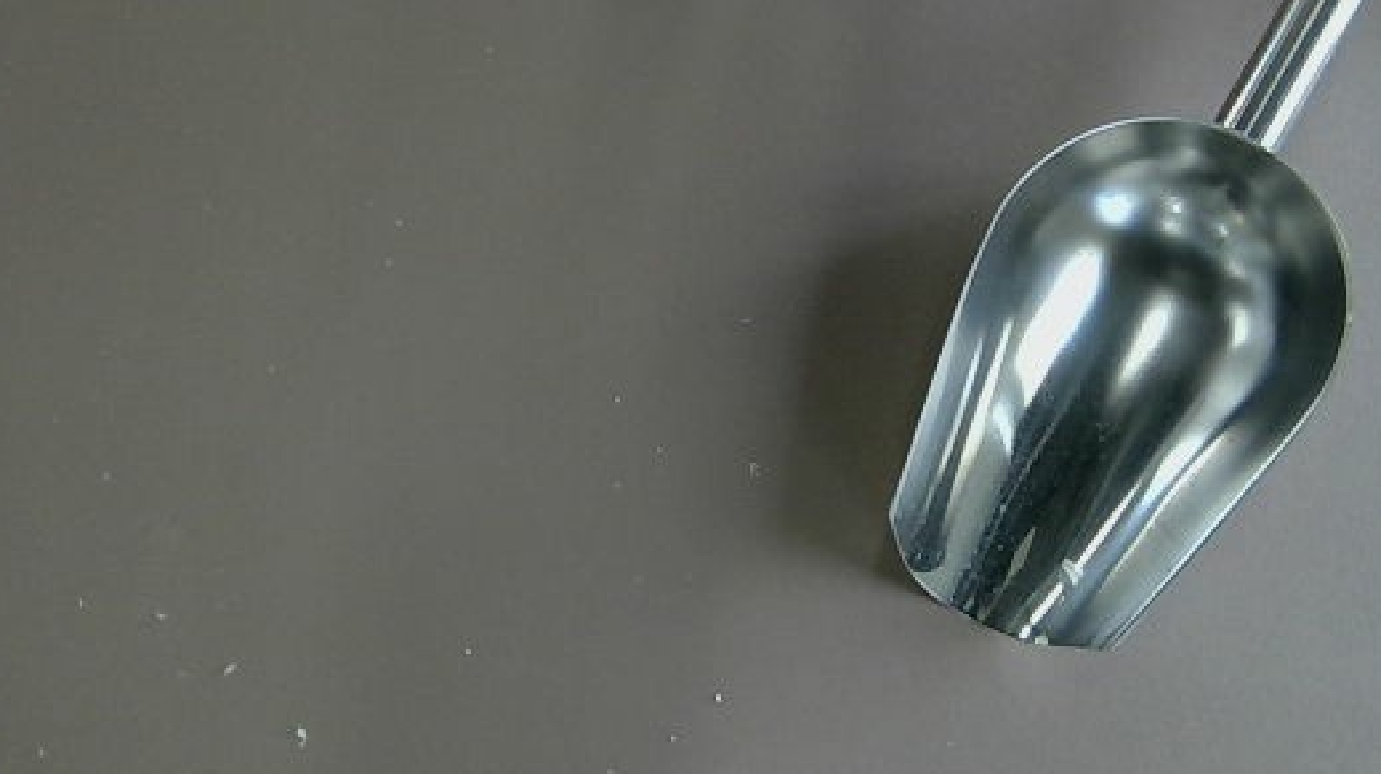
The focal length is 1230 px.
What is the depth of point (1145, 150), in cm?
32.5
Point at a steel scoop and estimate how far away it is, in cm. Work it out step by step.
Pixel: (1129, 373)
Edges: (1043, 159), (1347, 301)
Size in the image = √((1347 − 1043)² + (301 − 159)²) = 336 px
Actual size ≈ 8.6 cm
Depth = focal length × actual size ÷ size in the image = 1230 × 8.6 ÷ 336 = 31.5 cm
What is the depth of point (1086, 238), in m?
0.34
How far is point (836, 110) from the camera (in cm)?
36.8
